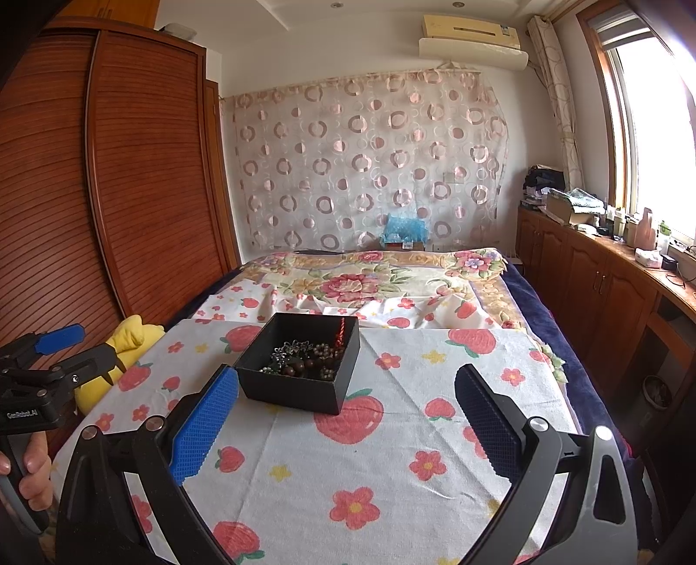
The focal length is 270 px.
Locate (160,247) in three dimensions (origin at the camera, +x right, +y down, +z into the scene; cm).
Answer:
(-79.3, -19.4, 93.2)

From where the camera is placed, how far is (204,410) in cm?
7.7

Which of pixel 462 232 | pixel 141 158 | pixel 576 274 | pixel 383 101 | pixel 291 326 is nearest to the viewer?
pixel 291 326

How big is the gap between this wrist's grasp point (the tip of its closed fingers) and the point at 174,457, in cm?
9.1

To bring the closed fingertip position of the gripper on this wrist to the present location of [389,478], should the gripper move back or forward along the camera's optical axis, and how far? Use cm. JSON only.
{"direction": "forward", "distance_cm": 7.6}

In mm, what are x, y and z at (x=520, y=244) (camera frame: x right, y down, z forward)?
(1434, -398, 1855)

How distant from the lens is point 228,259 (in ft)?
4.681

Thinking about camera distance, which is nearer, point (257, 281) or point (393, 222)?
point (257, 281)

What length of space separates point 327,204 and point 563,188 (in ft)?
6.246

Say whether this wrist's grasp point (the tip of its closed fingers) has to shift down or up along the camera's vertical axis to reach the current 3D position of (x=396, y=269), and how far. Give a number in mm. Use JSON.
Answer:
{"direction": "up", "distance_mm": 153}

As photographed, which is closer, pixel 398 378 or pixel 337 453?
pixel 337 453

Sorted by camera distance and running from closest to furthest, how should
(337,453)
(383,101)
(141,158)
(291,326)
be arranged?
(337,453) → (291,326) → (141,158) → (383,101)

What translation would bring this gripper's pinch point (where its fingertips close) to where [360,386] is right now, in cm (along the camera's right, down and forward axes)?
(1.6, 8.1, 19.3)

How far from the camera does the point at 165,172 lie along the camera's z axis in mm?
891

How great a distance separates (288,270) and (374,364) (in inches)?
44.77

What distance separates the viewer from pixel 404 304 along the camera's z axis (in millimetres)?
1020

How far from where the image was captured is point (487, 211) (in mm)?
1861

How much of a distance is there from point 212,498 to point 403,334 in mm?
347

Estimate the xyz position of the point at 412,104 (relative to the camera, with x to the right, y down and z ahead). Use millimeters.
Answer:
(497, -1438, 1625)

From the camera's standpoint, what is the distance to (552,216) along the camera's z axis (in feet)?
4.392

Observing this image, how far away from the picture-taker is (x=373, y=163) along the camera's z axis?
6.242 ft

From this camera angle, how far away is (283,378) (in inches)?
10.70

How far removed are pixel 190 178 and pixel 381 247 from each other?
5.078 feet

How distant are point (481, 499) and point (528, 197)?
2223mm

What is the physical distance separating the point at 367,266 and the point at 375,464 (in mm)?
1212

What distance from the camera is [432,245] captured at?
208.6 cm
